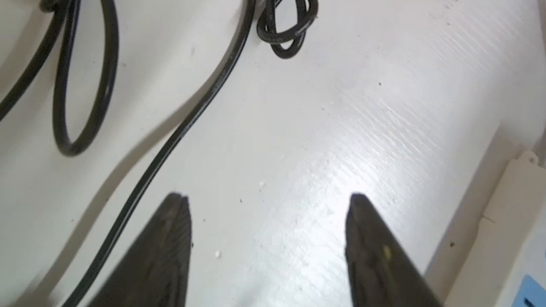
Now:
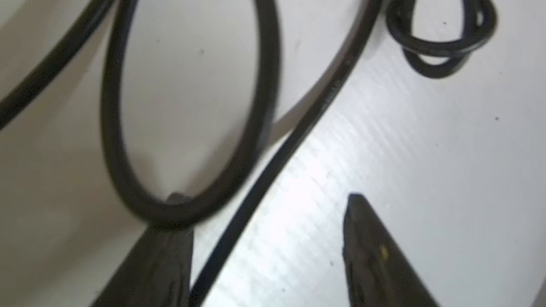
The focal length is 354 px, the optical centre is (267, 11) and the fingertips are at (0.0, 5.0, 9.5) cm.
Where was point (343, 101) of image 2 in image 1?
[234, 85]
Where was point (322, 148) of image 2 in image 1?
[222, 119]
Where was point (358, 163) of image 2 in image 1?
[254, 128]
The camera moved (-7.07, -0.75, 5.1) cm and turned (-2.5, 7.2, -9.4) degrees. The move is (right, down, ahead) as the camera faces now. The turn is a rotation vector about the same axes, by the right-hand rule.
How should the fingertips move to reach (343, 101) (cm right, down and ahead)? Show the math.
In image 1: (234, 85)
Lens distortion: small
Without the rotation = (234, 85) rotated by (2.5, -7.2, 9.4) degrees = (178, 60)
Parallax in x = 178 - 343 = -165 px
Pixels from centre = 178 - 267 = -89 px
Depth = (focal length · move right - pixels from centre · move ahead) / parallax = (354 · (-7.07) - (-89) · 5.1) / (-165) = (-2502.78 - (-453.9)) / (-165) = -2048.88 / (-165) = 12.4 cm
Right of the camera ≈ 2.7 cm
Down from the camera ≈ 2.9 cm
Offset = (right, down, depth) - fingertips = (2.7, 2.9, 12.4) - (0.0, 5.0, 9.5) = (2.7, -2.1, 2.9) cm
Is that point where the fingertips would close? no
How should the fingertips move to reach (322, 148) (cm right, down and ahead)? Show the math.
In image 1: (222, 119)
Lens distortion: small
Without the rotation = (222, 119) rotated by (2.5, -7.2, 9.4) degrees = (161, 93)
Parallax in x = 161 - 322 = -161 px
Pixels from centre = 161 - 267 = -106 px
Depth = (focal length · move right - pixels from centre · move ahead) / parallax = (354 · (-7.07) - (-106) · 5.1) / (-161) = (-2502.78 - (-540.6)) / (-161) = -1962.18 / (-161) = 12.2 cm
Right of the camera ≈ 1.9 cm
Down from the camera ≈ 4.4 cm
Offset = (right, down, depth) - fingertips = (1.9, 4.4, 12.2) - (0.0, 5.0, 9.5) = (1.9, -0.6, 2.7) cm
Is that point where the fingertips would close? no
